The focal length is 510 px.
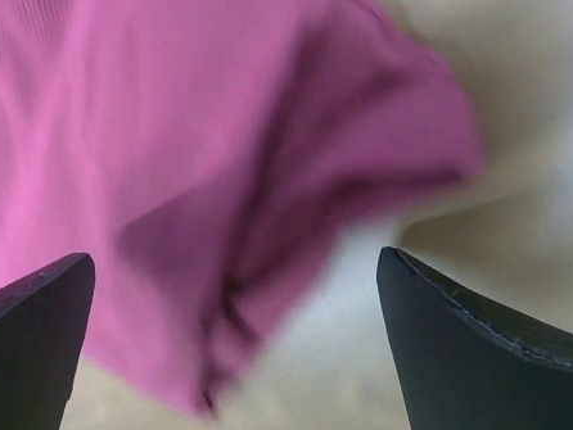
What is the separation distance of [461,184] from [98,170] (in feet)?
0.40

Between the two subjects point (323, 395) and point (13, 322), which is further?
point (323, 395)

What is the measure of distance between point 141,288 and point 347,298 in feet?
0.25

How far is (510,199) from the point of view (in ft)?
0.48

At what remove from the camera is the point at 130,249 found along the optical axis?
0.605ft

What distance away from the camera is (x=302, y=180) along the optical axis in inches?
6.12

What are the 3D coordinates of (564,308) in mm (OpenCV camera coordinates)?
(80, 27, 152)

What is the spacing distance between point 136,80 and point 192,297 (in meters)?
0.08

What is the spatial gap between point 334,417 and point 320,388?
0.01m

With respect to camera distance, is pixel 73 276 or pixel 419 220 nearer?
pixel 73 276

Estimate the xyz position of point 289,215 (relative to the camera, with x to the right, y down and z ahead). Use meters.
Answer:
(0.001, 0.000, 0.163)

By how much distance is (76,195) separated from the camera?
0.605 ft

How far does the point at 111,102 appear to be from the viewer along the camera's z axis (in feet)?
0.54

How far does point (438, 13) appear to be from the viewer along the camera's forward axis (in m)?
0.14

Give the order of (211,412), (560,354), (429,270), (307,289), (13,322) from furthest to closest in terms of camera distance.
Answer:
(211,412) → (307,289) → (429,270) → (13,322) → (560,354)

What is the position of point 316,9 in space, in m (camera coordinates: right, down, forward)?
(0.008, -0.056, 0.137)

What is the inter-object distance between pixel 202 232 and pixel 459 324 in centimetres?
9.9

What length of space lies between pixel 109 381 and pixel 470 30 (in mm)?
212

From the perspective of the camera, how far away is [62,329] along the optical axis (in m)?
0.12

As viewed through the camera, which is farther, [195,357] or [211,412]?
[211,412]

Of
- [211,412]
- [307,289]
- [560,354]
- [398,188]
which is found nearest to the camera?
[560,354]

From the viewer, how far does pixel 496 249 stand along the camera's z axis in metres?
0.15

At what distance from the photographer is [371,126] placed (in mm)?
143
